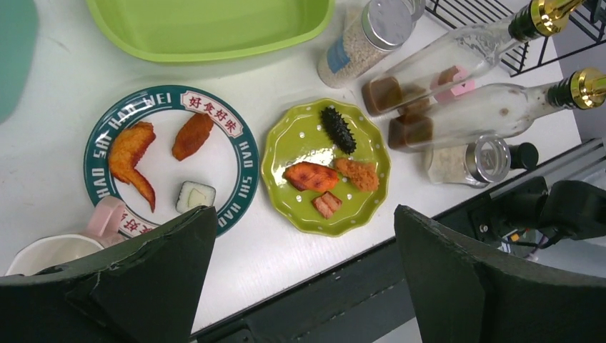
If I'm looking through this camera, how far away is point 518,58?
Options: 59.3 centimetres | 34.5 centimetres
59.3 centimetres
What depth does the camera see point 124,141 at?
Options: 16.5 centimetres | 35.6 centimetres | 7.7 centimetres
35.6 centimetres
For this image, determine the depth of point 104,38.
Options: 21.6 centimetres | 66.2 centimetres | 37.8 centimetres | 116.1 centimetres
37.8 centimetres
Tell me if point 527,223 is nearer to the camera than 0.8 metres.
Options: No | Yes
Yes
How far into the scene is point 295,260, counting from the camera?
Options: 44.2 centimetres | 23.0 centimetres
44.2 centimetres
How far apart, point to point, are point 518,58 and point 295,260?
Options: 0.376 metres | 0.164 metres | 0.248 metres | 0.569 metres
0.569 metres
